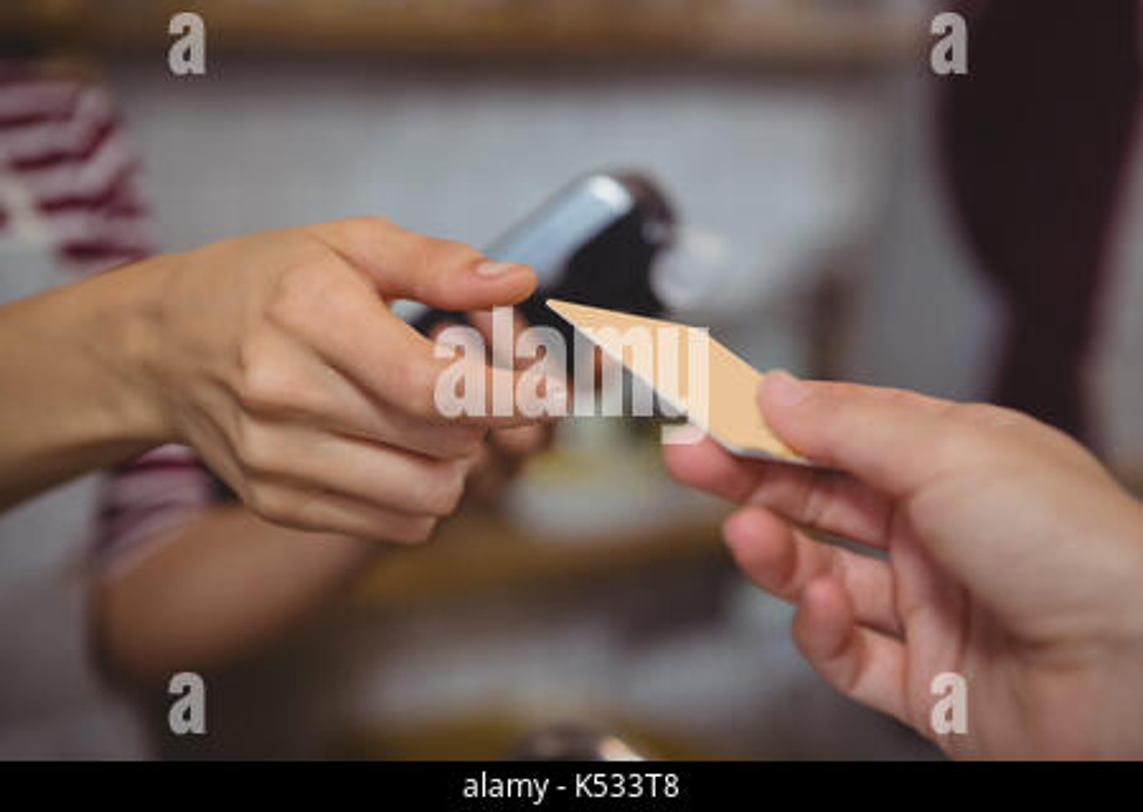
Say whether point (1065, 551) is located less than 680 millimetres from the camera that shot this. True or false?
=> true
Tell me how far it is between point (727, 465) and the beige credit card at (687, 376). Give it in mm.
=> ~57 millimetres
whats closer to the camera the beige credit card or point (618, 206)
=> the beige credit card
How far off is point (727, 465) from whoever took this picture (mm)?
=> ~411 millimetres
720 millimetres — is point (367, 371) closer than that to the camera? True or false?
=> true
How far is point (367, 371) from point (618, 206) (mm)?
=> ~123 millimetres
